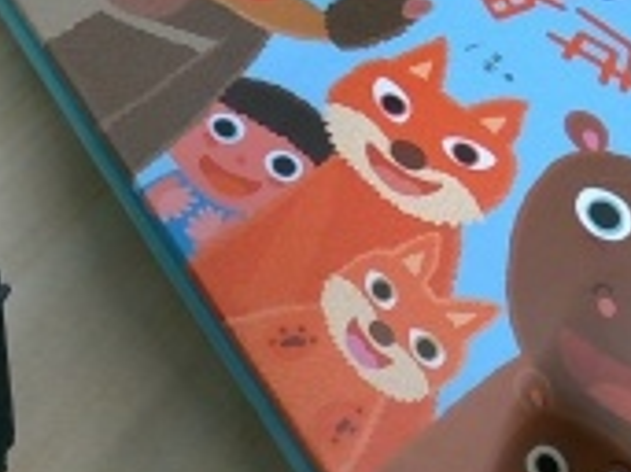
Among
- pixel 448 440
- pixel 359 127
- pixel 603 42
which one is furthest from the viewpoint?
pixel 603 42

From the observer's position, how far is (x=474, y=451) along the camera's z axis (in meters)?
0.094

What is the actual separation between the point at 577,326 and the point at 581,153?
32 millimetres

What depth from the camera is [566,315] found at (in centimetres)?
10.6

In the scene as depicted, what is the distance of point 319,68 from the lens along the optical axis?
0.389ft

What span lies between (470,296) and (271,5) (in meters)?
0.054

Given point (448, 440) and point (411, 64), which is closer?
point (448, 440)

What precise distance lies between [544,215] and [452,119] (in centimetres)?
2.0

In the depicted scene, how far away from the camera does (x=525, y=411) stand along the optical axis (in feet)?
0.323

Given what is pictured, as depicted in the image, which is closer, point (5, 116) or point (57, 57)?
point (57, 57)

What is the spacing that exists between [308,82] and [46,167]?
0.187ft

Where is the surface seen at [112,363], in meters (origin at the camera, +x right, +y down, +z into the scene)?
(-0.034, 0.021, 0.132)

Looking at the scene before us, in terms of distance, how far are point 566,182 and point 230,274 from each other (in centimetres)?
5.5

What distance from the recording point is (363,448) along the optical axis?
0.297ft

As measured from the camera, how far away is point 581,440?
0.099m

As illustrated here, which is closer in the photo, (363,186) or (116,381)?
(363,186)

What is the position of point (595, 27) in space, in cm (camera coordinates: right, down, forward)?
(5.0, -3.7, 14.6)

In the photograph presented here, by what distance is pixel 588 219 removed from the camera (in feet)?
0.388

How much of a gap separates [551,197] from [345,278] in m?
0.037

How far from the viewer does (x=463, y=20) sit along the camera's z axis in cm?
13.6

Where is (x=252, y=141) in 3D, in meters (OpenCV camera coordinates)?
(-0.008, -0.012, 0.106)

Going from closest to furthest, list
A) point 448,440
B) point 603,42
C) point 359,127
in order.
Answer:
point 448,440
point 359,127
point 603,42

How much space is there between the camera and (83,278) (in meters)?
0.138
